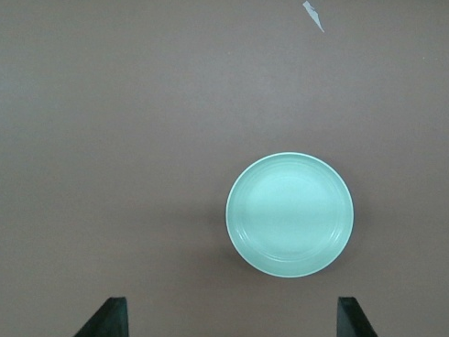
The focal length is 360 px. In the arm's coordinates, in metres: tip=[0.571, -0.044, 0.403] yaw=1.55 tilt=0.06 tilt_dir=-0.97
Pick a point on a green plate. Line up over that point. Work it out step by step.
Green plate: pixel (290, 214)
Where the gripper would land: (261, 178)
Error right in the image ~ 0.046 m
Error up in the image ~ -0.058 m
Image right, in the arm's axes = (cos(yaw), sin(yaw)) = (cos(1.55), sin(1.55)) = (0.021, 1.000)
Image up, in the arm's axes = (-sin(yaw), cos(yaw)) = (-1.000, 0.021)
Move = error right * image right + error up * image up = 0.046 * (0.021, 1.000) + (-0.058) * (-1.000, 0.021) = (0.059, 0.045) m
New position = tip + move = (0.571, -0.044) + (0.059, 0.045) = (0.630, 0.001) m
Length of the move = sqrt(0.059**2 + 0.045**2) = 0.074 m
Already lined up (within 0.02 m)? 0.074 >= 0.02, so no
